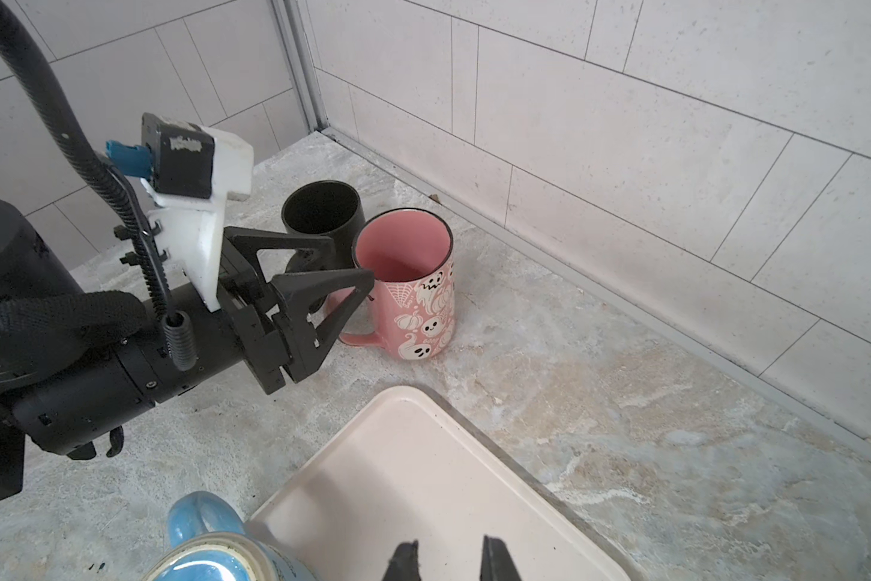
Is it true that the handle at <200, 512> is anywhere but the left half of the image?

no

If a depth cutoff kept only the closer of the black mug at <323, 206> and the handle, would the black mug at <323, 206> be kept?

no

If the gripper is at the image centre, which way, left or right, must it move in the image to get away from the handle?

right

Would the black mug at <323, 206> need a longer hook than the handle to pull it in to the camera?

yes

